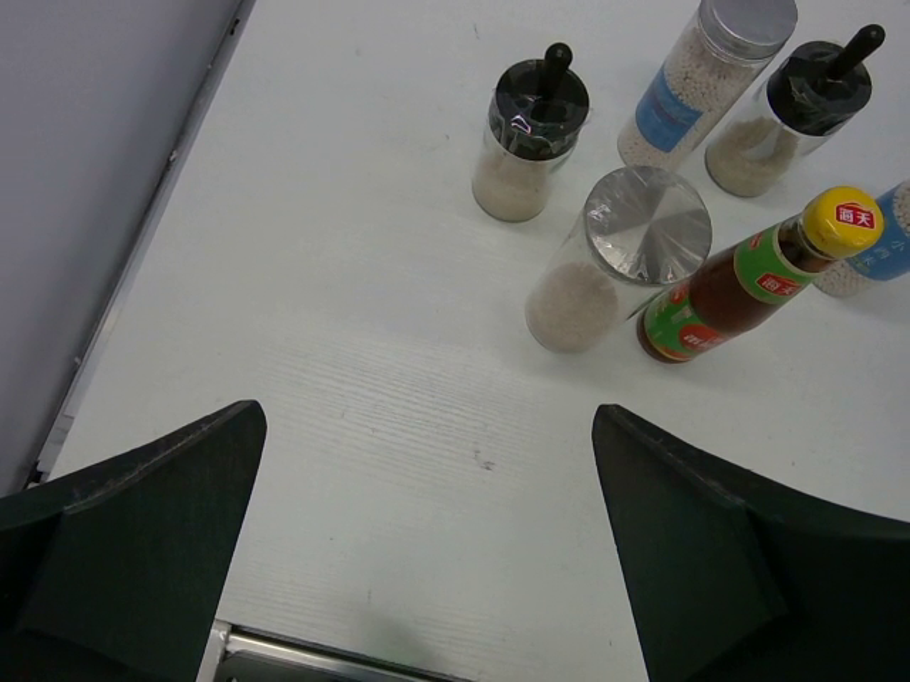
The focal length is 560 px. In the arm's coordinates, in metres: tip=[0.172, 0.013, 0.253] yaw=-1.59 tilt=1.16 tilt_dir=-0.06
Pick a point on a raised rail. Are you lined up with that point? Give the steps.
Raised rail: at (128, 270)
Spot straight below the gripper: (406, 470)
Gap right in the picture ≈ -0.224 m
Gap up in the picture ≈ 0.153 m
Picture right, in the arm's axes = (cos(yaw), sin(yaw)) = (cos(-1.59), sin(-1.59)) = (-0.019, -1.000)
Picture up, in the arm's axes = (-sin(yaw), cos(yaw)) = (1.000, -0.019)
Move = gap right × picture right + gap up × picture up = -0.224 × (-0.019, -1.000) + 0.153 × (1.000, -0.019) = (0.157, 0.221) m
Target = tip + move = (0.172, 0.013) + (0.157, 0.221) = (0.329, 0.234) m
Length of the move = √(0.157² + 0.221²) = 0.271 m
Lined up (within 0.02 m)? 0.271 ≥ 0.02, so no
